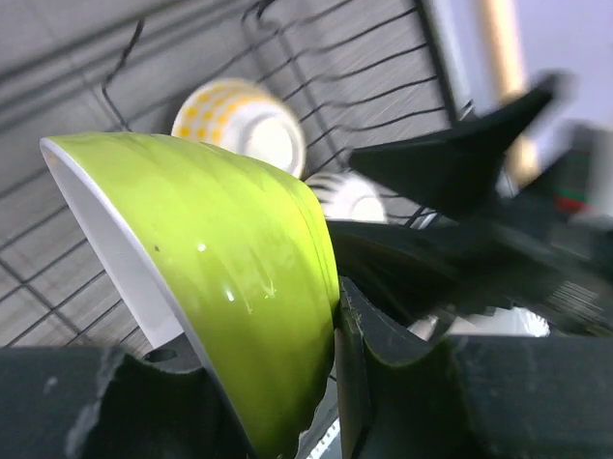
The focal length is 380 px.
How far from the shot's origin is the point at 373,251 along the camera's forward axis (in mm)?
180

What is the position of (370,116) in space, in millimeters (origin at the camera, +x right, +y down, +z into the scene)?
(80, -140, 471)

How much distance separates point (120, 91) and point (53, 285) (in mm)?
156

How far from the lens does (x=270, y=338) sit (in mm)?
81

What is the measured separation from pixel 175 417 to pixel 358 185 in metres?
0.346

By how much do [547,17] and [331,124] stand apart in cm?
37.3

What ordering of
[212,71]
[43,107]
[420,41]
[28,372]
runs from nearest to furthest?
[28,372] < [43,107] < [212,71] < [420,41]

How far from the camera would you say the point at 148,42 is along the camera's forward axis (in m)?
0.303

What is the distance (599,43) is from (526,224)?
548 mm

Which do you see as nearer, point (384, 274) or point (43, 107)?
point (384, 274)

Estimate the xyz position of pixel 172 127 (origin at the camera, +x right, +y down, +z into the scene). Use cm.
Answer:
(-11.4, -8.7, 32.2)

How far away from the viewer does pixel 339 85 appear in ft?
1.423

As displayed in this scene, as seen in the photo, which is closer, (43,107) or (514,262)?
(514,262)

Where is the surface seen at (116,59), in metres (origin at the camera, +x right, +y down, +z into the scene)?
(-0.146, -0.131, 0.290)

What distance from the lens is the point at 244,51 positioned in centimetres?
35.5

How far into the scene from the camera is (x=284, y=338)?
0.255 ft

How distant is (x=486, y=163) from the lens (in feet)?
0.675

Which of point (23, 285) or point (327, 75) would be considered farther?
point (327, 75)

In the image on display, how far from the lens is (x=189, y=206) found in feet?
0.239

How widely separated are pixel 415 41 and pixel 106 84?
39.9 centimetres

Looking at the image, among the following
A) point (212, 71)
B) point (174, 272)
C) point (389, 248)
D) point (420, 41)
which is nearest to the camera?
point (174, 272)

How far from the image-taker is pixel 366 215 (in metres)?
0.359

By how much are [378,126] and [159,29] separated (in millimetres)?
276
